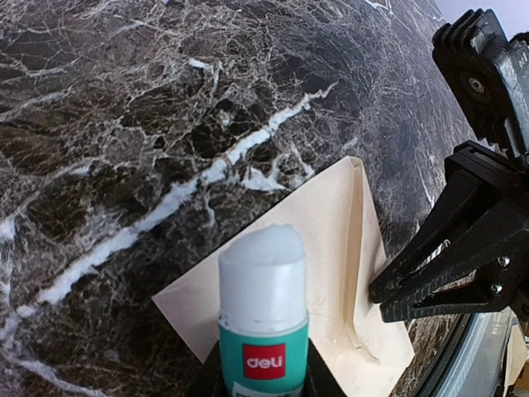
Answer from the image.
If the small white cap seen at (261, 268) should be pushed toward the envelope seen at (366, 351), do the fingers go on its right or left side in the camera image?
left

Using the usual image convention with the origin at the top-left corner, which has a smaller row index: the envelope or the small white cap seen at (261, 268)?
the small white cap

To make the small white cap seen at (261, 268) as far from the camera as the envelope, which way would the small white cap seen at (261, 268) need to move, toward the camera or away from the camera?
away from the camera

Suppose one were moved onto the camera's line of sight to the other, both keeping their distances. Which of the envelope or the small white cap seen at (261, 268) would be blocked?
the envelope

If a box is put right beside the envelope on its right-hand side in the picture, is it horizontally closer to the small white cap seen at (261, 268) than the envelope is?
no

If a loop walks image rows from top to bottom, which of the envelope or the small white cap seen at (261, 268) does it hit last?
the envelope

